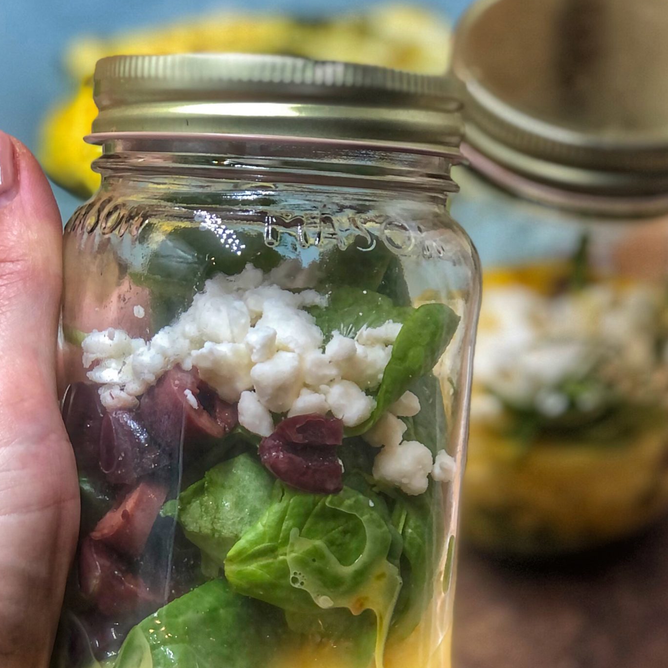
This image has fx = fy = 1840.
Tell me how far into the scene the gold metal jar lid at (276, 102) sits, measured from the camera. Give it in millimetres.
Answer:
350 millimetres
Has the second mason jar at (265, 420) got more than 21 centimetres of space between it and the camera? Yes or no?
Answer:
yes
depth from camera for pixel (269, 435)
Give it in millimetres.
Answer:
356 millimetres
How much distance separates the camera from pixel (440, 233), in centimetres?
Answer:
37.8 centimetres
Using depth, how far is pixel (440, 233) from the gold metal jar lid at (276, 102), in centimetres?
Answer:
4.9 centimetres
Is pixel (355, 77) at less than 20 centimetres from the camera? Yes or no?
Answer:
no
